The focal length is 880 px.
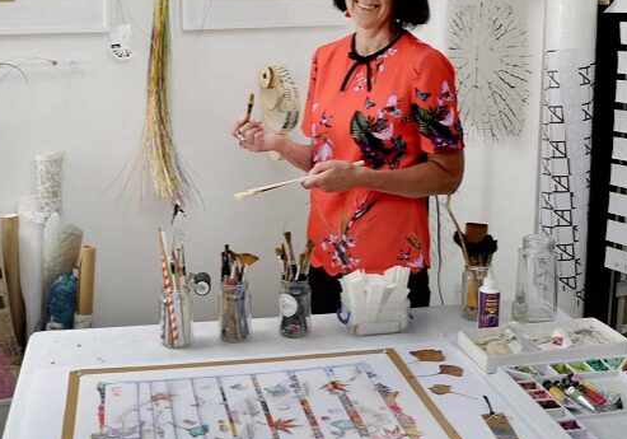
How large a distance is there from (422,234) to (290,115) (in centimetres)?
87

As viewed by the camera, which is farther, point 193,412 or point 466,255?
point 466,255

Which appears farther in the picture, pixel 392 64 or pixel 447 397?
pixel 392 64

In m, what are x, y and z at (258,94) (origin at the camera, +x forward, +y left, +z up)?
(3.12, 0.20, 0.45)

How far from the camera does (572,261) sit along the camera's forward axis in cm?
278

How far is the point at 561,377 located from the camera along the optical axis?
5.89 feet

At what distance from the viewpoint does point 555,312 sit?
2077 millimetres

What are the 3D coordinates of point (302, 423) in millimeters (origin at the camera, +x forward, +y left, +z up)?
(1616, 22, -360)

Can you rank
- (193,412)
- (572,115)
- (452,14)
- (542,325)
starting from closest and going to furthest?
(193,412) < (542,325) < (572,115) < (452,14)

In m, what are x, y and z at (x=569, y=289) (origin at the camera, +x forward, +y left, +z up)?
(2.79, -0.78, -0.21)

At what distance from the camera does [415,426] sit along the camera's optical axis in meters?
1.61

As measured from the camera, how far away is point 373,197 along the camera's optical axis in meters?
2.28

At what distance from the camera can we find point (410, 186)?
217cm

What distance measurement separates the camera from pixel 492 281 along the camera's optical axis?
198 cm

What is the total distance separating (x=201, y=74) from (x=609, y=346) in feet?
5.65

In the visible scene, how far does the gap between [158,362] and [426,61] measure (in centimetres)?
97

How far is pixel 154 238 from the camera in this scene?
314cm

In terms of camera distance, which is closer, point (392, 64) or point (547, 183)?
point (392, 64)

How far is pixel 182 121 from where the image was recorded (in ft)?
10.1

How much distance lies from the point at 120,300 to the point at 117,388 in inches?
56.7

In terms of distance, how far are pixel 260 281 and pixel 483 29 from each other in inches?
48.6

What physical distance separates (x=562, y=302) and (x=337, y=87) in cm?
106

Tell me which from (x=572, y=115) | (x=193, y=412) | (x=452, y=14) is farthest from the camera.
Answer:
(x=452, y=14)
